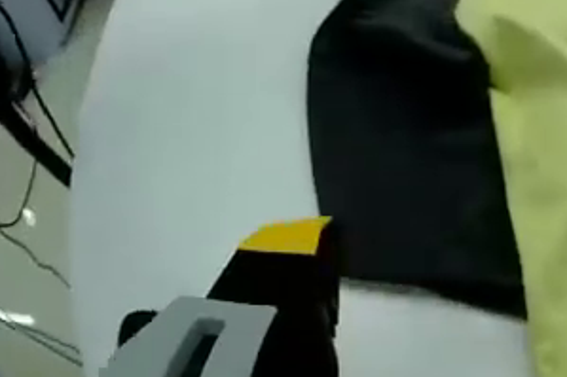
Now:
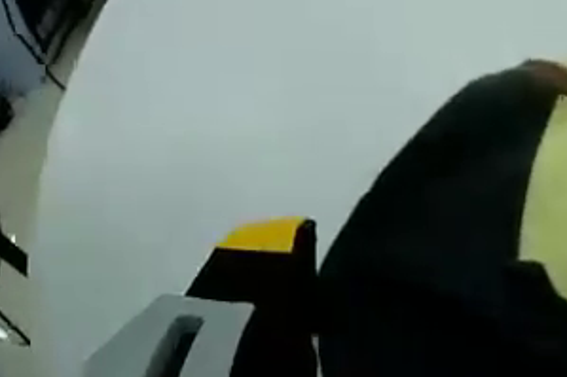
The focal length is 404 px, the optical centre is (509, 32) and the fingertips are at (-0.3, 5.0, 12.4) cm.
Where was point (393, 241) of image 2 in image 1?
[359, 19]
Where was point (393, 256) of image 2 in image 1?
[358, 24]
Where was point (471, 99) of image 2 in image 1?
out of view
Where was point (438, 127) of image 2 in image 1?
out of view
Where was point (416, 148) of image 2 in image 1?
out of view
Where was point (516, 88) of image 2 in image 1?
out of view
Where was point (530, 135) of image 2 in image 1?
out of view
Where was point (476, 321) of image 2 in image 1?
[416, 61]
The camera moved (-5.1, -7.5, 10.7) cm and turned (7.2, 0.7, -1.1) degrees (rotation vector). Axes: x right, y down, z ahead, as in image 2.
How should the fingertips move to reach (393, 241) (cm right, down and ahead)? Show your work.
Same point in image 1: (359, 19)
Lens distortion: too large to triangulate
Estimated depth ≈ 16.2 cm
Right of the camera ≈ -5.3 cm
Down from the camera ≈ 9.6 cm
Offset = (right, down, depth) - fingertips = (-5.3, 9.6, 16.2) - (-0.3, 5.0, 12.4) = (-5.0, 4.6, 3.8) cm
Between the fingers? no
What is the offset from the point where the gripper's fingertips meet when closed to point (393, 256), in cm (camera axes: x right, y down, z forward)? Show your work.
Same point in image 1: (358, 24)
Lens distortion: too large to triangulate
Estimated depth ≈ 15.6 cm
Right of the camera ≈ -5.2 cm
Down from the camera ≈ 10.1 cm
Offset = (right, down, depth) - fingertips = (-5.2, 10.1, 15.6) - (-0.3, 5.0, 12.4) = (-4.9, 5.1, 3.2) cm
Between the fingers? no
